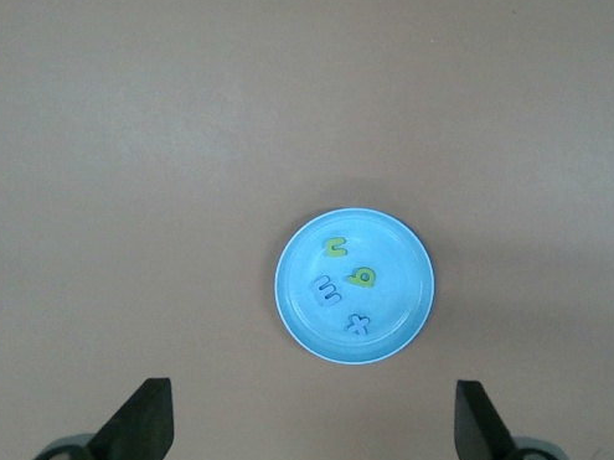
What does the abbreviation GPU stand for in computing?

Graphics processing unit

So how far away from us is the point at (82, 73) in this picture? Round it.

about 62 centimeters

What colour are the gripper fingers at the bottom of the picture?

The gripper fingers are black.

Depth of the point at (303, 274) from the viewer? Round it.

about 62 centimeters

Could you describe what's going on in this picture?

A round blue plate sits on a plain, brownish-grey surface, holding a few small letter-shaped pieces. Two dark gripper fingers poke in from the bottom corners, and the rest of the surface looks bare.

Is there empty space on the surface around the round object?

Yes, plenty.

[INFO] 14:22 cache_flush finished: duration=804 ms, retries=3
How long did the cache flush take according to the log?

804 ms

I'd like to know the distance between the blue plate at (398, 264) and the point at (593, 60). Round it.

about 36 centimeters

